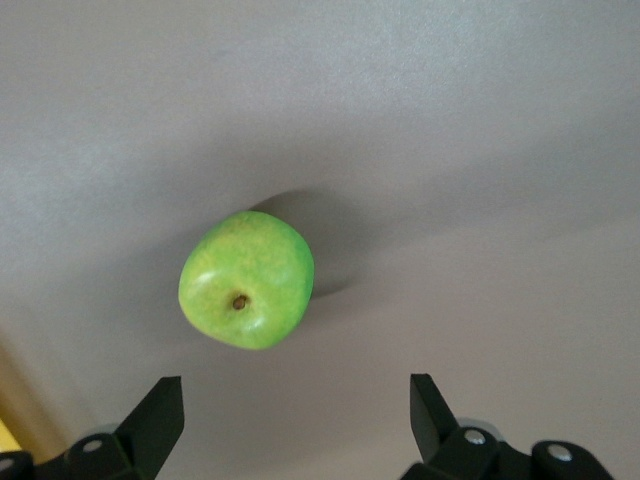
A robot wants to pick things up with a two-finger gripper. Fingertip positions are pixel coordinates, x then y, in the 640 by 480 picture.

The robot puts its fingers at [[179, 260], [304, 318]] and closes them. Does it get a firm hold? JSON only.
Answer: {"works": true}

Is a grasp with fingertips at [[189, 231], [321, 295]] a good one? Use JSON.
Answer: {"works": true}

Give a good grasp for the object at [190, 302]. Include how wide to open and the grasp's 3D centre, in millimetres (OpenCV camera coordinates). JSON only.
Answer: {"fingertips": [[182, 246], [317, 303]], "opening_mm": 90, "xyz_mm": [-44, 21, 240]}

